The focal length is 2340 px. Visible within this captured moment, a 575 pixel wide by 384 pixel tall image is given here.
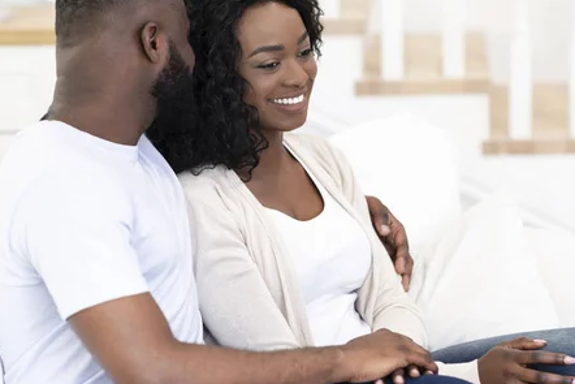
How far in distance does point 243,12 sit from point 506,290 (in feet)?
2.79

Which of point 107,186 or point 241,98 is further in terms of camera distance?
point 241,98

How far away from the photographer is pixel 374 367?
2.96 meters

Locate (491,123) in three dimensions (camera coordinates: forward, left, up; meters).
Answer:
(6.12, -0.53, 0.18)

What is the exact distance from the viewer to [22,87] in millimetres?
5541

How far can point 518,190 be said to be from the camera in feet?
19.5

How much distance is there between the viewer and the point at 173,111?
119 inches

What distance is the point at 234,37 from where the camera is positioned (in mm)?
3427

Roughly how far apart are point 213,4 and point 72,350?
794 mm

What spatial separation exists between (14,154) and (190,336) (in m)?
0.39

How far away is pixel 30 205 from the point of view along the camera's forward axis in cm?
265

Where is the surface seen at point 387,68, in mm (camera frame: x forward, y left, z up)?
(5885, -250, 311)

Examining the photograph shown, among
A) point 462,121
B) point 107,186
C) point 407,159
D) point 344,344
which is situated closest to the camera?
point 107,186

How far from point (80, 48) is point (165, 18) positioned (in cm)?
14

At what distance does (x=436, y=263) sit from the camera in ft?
13.6

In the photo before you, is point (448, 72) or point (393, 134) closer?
point (393, 134)

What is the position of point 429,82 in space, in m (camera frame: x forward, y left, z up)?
(5.85, -0.36, 0.27)

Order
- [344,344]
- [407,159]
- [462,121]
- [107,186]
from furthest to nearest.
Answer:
[462,121], [407,159], [344,344], [107,186]

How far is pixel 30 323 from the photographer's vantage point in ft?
9.27

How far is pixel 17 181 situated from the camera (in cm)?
271

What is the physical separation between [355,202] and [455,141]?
2.13 metres

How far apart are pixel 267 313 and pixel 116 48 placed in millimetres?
504

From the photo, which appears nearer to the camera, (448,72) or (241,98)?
(241,98)
